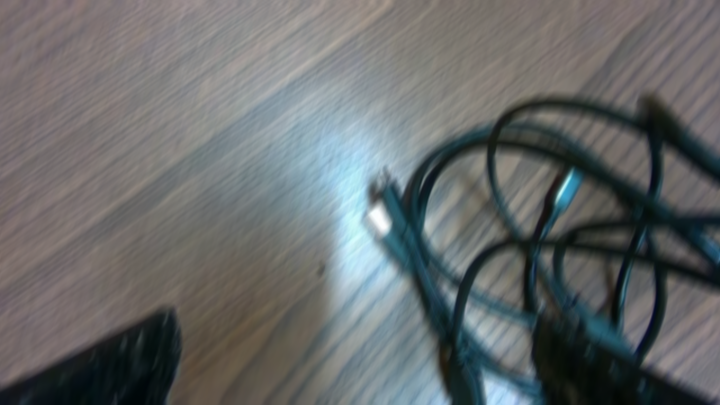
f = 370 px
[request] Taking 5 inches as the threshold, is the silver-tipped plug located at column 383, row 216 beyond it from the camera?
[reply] Yes.
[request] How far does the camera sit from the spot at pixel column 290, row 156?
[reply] Maybe 7.5 inches.
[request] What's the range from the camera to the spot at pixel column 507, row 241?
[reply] It's about 7.2 inches away.
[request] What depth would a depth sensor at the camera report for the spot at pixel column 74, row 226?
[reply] The depth is 6.9 inches.
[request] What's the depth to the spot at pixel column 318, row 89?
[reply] 7.8 inches from the camera.
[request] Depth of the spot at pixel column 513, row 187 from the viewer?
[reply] Depth: 8.1 inches.
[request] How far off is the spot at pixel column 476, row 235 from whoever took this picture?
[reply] The depth is 7.8 inches.
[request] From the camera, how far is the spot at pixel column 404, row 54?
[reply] Roughly 8.1 inches.
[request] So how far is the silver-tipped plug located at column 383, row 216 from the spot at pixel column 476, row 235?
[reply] I'd say 2.1 inches.
